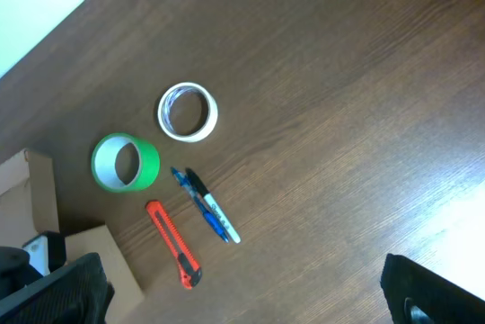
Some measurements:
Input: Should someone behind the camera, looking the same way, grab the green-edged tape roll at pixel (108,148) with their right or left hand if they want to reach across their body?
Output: Right
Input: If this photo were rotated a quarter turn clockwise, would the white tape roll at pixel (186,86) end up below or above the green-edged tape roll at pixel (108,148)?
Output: Below
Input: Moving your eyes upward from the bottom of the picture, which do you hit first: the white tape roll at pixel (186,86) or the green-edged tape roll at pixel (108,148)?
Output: The green-edged tape roll
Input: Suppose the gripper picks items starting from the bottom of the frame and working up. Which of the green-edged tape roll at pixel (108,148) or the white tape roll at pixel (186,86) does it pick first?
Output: The green-edged tape roll
